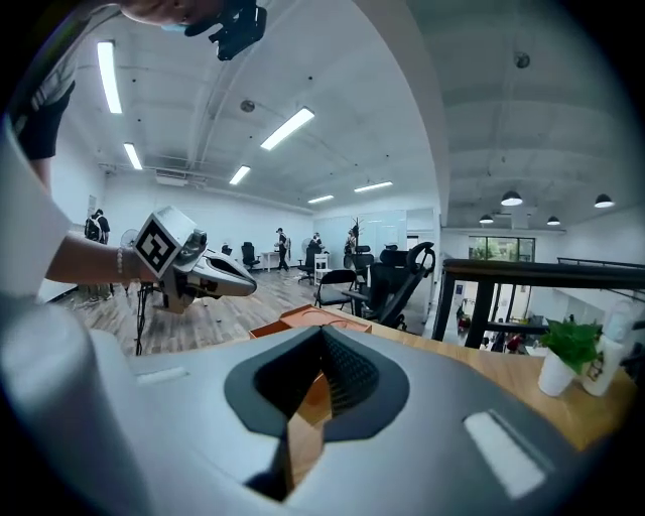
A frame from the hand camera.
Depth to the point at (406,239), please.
Roughly 467.5 centimeters.
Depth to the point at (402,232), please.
Roughly 475.5 centimeters.
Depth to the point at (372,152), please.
Roughly 375.9 centimeters.
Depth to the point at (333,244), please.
Roughly 624.5 centimeters.
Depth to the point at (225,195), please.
Roughly 469.1 centimeters.
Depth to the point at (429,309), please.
Roughly 218.0 centimeters.
